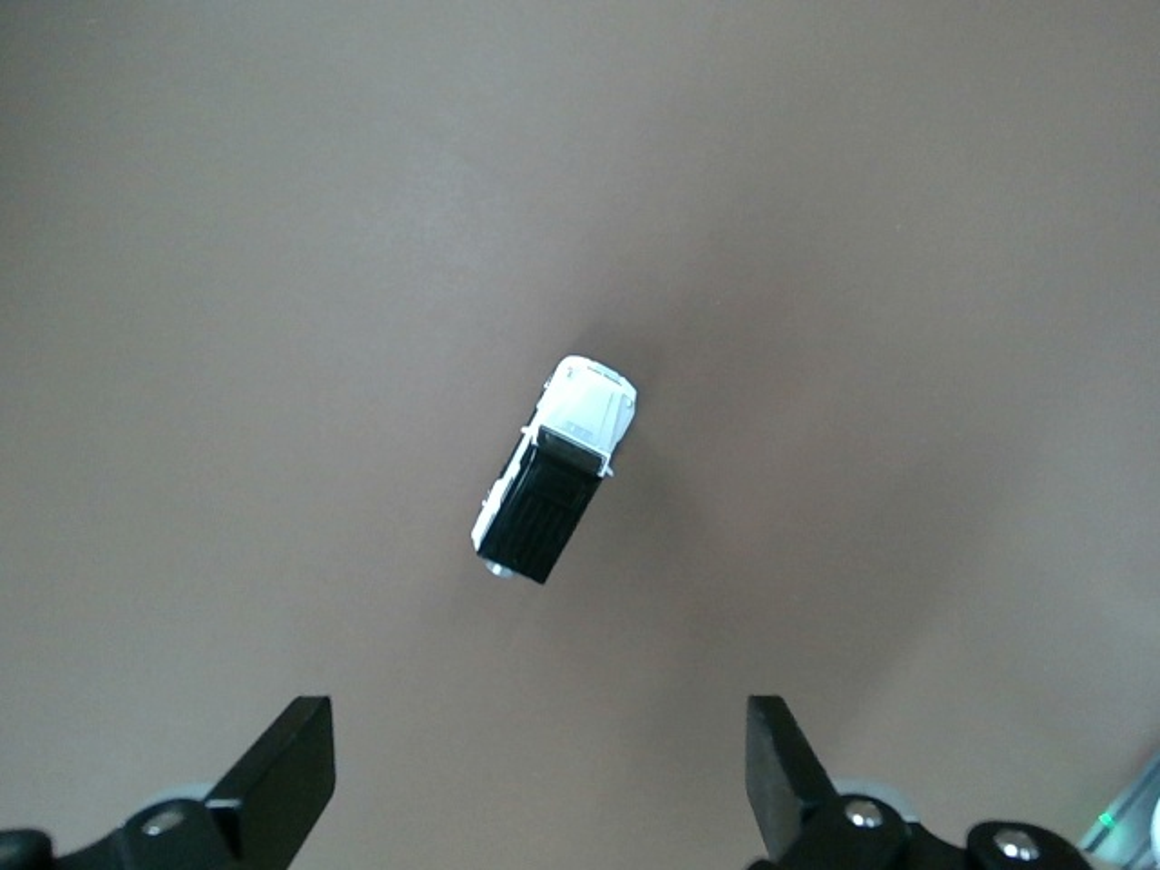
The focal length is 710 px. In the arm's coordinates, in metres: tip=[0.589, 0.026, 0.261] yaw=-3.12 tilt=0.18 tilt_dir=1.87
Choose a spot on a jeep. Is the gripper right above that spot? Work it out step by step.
Jeep: pixel (553, 477)
Where the gripper would land: (545, 452)
Gap right in the picture ≈ 0.005 m
Gap up in the picture ≈ -0.014 m
Picture right, in the arm's axes = (cos(yaw), sin(yaw)) = (cos(-3.12), sin(-3.12)) = (-1.000, -0.022)
Picture up, in the arm's axes = (-sin(yaw), cos(yaw)) = (0.022, -1.000)
Move = gap right · picture right + gap up · picture up = 0.005 · (-1.000, -0.022) + (-0.014) · (0.022, -1.000) = (-0.005, 0.014) m
Goal = tip + move = (0.589, 0.026) + (-0.005, 0.014) = (0.584, 0.040) m
Distance to move = √((-0.005)² + 0.014²) = 0.015 m
Lined up (within 0.02 m)? 0.015 < 0.02, so yes
